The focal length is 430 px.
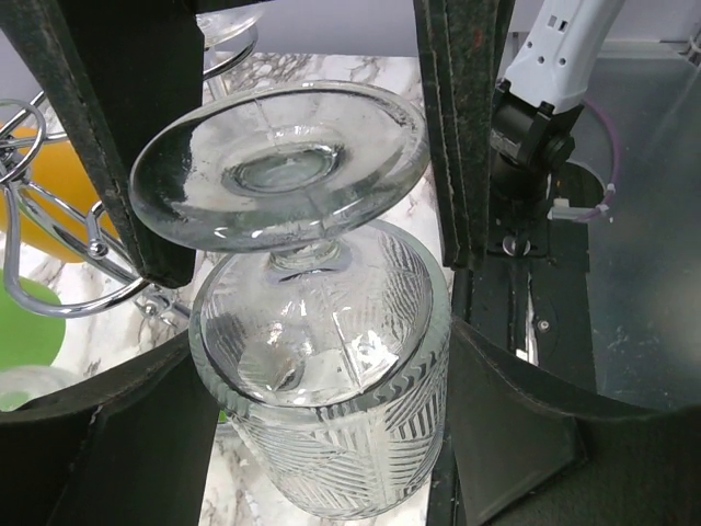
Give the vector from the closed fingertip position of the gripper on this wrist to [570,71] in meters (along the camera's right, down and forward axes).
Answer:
(0.191, -0.187, 0.213)

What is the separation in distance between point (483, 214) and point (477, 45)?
2.7 centimetres

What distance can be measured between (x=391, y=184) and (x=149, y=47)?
0.065 metres

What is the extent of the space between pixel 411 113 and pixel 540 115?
0.369m

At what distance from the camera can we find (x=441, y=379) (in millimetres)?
112

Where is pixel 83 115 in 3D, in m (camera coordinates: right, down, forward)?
(-0.047, -0.027, 0.074)

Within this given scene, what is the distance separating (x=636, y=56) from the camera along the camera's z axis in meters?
0.628

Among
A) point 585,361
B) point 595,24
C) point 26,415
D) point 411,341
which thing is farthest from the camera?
point 585,361

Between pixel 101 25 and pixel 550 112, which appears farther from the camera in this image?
pixel 550 112

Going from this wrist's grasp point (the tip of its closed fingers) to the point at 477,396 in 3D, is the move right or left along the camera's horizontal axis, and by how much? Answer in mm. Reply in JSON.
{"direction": "right", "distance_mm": 36}

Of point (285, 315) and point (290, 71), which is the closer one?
point (285, 315)

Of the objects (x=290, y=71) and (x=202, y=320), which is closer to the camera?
(x=202, y=320)

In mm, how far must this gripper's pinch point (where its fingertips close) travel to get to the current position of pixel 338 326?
53

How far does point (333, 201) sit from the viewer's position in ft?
0.214

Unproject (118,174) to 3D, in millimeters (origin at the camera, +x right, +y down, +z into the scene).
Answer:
(-44, -17, 79)

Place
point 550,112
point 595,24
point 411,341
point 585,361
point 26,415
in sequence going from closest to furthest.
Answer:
point 26,415, point 411,341, point 595,24, point 550,112, point 585,361

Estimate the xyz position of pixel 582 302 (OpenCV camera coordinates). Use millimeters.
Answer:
(242, 37, 452)

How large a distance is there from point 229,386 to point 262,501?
35.3 centimetres

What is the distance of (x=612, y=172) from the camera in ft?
1.736

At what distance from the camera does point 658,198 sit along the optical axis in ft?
1.653

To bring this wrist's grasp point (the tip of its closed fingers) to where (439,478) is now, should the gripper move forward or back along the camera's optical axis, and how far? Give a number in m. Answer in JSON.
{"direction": "forward", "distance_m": 0.237}

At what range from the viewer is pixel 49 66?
0.231ft

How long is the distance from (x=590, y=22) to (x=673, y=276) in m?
0.281

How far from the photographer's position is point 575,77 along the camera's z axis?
36.8 cm

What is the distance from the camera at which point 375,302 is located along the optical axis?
0.327 ft

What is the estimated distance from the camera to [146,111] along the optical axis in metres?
0.089

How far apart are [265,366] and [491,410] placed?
51 mm
